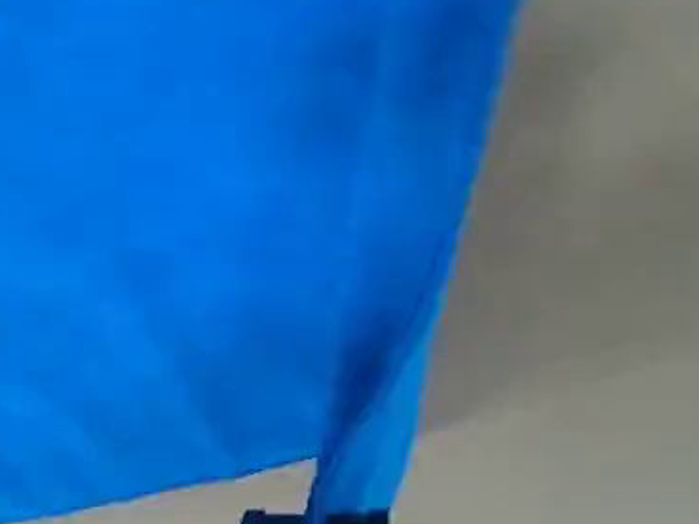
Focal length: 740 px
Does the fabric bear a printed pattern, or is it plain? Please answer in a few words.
Plain, without a printed pattern
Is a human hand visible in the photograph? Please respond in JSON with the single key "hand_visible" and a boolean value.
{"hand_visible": false}
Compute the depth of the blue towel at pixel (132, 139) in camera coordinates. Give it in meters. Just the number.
0.256
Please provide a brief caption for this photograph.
Cloth close to a gripper
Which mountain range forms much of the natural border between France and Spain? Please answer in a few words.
The Pyrenees
